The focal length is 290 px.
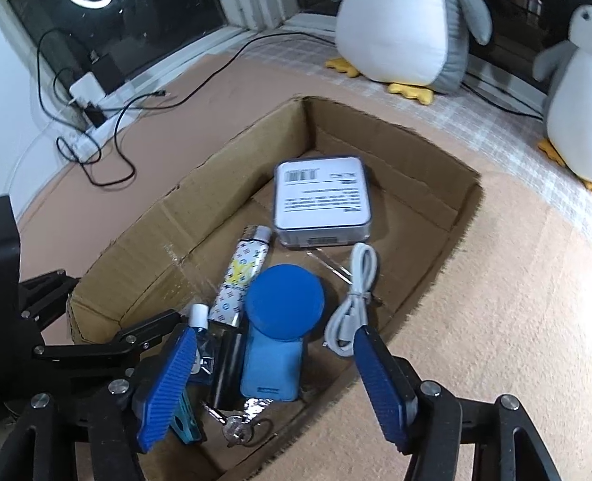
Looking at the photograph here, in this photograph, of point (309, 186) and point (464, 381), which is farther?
point (309, 186)

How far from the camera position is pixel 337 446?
0.150 meters

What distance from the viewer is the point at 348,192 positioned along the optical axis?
20.5cm

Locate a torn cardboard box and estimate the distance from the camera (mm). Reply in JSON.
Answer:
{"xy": [428, 153], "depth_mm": 181}

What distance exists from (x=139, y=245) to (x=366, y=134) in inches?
7.62

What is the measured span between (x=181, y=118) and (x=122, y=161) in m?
0.101

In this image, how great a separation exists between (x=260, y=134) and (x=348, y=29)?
220mm

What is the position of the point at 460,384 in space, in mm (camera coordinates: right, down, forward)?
(113, 94, 156)

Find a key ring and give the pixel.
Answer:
(242, 429)

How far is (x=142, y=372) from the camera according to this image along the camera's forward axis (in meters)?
0.076

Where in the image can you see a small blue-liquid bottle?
(199,332)

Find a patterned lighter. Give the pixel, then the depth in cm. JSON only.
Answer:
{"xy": [242, 275], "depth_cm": 20.3}

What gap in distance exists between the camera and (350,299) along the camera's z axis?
0.586 feet

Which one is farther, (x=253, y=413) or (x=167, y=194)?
(x=167, y=194)

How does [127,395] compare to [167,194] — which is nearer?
[127,395]

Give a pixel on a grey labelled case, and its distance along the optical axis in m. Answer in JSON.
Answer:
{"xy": [322, 202], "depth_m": 0.204}

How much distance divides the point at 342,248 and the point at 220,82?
1.131 ft

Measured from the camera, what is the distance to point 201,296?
0.210 meters

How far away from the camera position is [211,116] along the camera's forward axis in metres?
0.345

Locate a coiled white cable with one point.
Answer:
(355,299)

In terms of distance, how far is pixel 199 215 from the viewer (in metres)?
0.224

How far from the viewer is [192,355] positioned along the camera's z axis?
0.102m

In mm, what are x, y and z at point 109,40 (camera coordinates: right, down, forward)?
(-310, -352, 336)
